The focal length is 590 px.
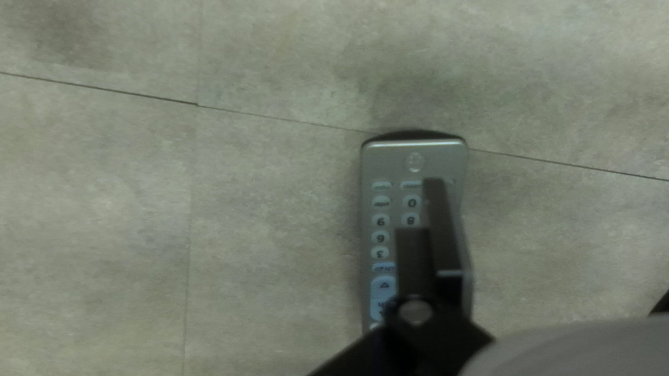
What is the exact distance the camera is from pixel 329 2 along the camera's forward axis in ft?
0.800

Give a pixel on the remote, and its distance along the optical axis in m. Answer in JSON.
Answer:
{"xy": [416, 163], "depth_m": 0.266}

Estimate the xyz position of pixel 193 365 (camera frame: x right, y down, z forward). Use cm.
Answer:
(-9.3, 11.9, 41.1)

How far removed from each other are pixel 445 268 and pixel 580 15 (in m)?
0.184

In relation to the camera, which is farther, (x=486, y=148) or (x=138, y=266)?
(x=138, y=266)

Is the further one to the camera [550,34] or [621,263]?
[621,263]

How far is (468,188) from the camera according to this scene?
30.9 centimetres

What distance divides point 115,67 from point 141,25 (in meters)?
0.024

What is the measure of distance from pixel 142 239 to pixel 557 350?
0.288 meters

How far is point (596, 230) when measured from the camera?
1.080ft

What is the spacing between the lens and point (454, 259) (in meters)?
0.112

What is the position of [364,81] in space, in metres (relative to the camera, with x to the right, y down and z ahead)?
(0.014, -0.048, 0.268)

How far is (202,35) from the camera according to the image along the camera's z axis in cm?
25.4

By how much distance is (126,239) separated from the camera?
0.333 m

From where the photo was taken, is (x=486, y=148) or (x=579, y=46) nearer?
(x=579, y=46)

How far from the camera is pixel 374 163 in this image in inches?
10.42

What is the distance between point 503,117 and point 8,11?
21.4 centimetres

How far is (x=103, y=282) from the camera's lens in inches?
13.97
